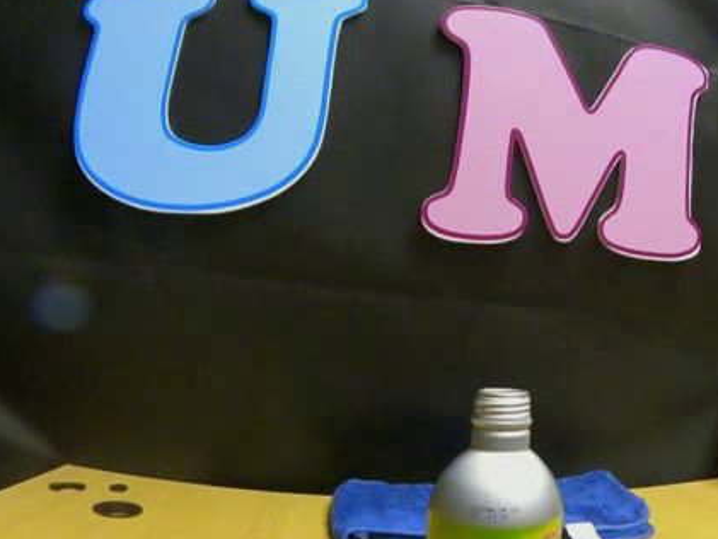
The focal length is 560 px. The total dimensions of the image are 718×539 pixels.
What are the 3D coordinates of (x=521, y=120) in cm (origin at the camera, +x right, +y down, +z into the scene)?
(17.2, -18.7, 55.5)

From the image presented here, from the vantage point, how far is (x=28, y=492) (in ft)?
1.524

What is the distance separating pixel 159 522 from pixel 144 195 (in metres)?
0.372

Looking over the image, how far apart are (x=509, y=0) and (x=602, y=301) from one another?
0.418 metres

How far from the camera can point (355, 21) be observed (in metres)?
0.558

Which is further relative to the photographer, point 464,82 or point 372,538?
point 464,82

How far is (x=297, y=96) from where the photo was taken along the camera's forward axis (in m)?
0.546

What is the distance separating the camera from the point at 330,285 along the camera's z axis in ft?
1.829

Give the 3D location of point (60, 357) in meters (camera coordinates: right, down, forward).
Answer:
(-0.351, 0.108, 0.560)

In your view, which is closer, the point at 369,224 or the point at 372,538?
the point at 372,538

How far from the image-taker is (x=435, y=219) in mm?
556

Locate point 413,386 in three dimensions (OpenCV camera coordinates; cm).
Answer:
(5.6, 14.0, 56.1)

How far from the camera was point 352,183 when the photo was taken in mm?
556

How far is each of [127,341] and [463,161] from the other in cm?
42.4

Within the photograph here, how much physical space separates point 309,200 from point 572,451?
1.431 feet

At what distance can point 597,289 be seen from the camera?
560mm

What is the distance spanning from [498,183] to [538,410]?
0.944 feet

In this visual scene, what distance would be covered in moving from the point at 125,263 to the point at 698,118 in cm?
70.0

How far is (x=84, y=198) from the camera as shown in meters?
0.553

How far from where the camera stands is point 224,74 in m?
0.550

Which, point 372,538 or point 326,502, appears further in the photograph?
point 326,502
